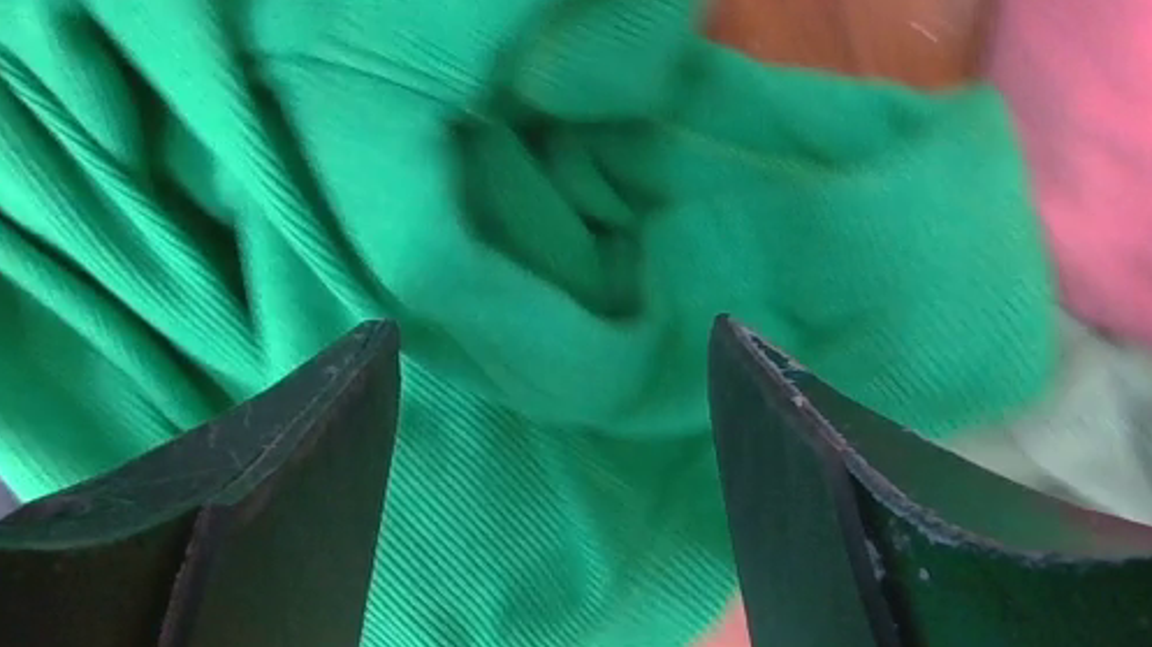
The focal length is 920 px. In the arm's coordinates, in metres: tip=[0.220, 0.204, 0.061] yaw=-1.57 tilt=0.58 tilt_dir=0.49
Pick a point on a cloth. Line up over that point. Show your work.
Cloth: pixel (1134, 35)
Where the gripper would land: (559, 325)
Offset right in the image ≈ 0.081 m
Offset up in the image ≈ 0.050 m
Image right, in the arm's axes = (cos(yaw), sin(yaw)) = (cos(-1.57), sin(-1.57)) = (0.001, -1.000)
Image up, in the arm's axes = (-sin(yaw), cos(yaw)) = (1.000, 0.001)
Move = offset right · image right + offset up · image up = 0.081 · (0.001, -1.000) + 0.050 · (1.000, 0.001) = (0.050, -0.081) m
New position = tip + move = (0.220, 0.204) + (0.050, -0.081) = (0.270, 0.123) m
Distance to move = √(0.050² + (-0.081)²) = 0.095 m
Lined up already (within 0.02 m)? 0.095 ≥ 0.02, so no
